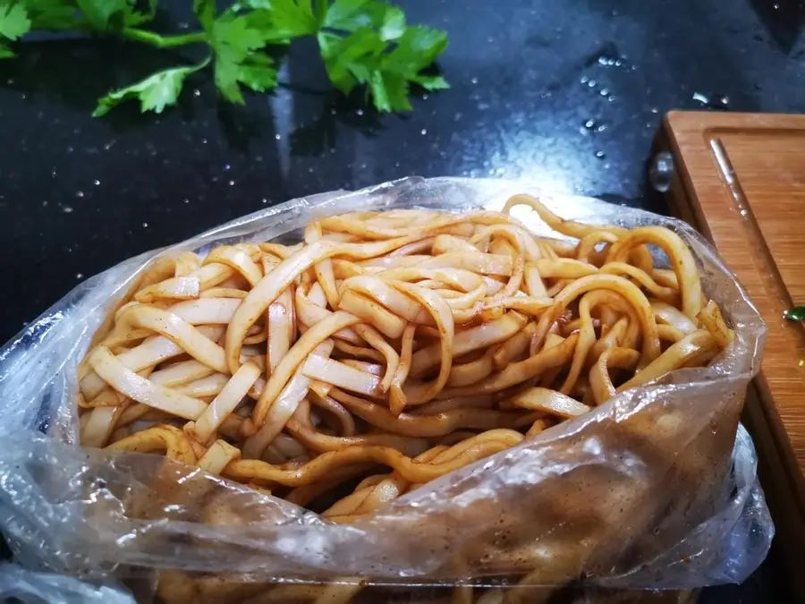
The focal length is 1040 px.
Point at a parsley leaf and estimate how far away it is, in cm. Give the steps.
Pixel: (379, 52)
Endpoints: (325, 23), (448, 87)
Span in the image = √((448 − 325)² + (87 − 23)²) = 139 px
Real span ≈ 5.5 cm
Depth = focal length × real span ÷ span in the image = 1040 × 5.5 ÷ 139 = 41.2 cm
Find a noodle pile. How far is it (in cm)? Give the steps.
Pixel: (387, 347)
Endpoints: (83, 396), (714, 302)
Span in the image = √((714 − 83)² + (396 − 302)²) = 638 px
Real span ≈ 18.1 cm
Depth = focal length × real span ÷ span in the image = 1040 × 18.1 ÷ 638 = 29.5 cm
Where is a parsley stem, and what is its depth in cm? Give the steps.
Pixel: (163, 38)
Endpoints: (121, 34), (207, 40)
Span in the image = √((207 − 121)² + (40 − 34)²) = 86 px
Real span ≈ 3.6 cm
Depth = focal length × real span ÷ span in the image = 1040 × 3.6 ÷ 86 = 43.5 cm
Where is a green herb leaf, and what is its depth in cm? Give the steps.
Pixel: (149, 91)
Endpoints: (92, 114), (208, 60)
Span in the image = √((208 − 92)² + (114 − 60)²) = 128 px
Real span ≈ 5.0 cm
Depth = focal length × real span ÷ span in the image = 1040 × 5.0 ÷ 128 = 40.6 cm
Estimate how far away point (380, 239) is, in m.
0.32
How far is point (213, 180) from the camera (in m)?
0.40
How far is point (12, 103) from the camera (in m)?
0.42
